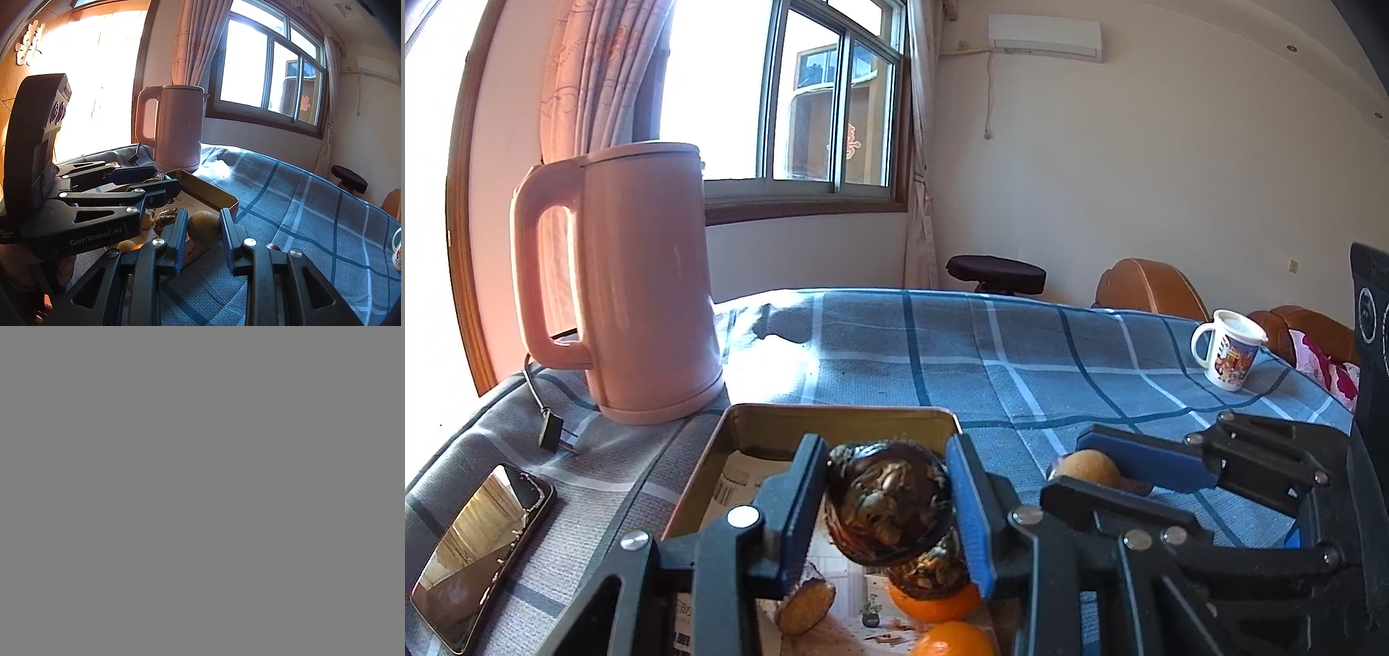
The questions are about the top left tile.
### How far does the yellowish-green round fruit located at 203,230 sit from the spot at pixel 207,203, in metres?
Around 0.183 m.

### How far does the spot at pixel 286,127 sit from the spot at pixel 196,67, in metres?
Around 1.123 m.

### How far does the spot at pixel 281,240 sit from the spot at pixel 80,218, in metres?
Around 0.264 m.

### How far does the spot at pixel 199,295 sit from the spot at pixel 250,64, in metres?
Around 1.549 m.

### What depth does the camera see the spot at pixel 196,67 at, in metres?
Around 0.828 m.

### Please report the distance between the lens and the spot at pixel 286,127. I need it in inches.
Around 55.9 in.

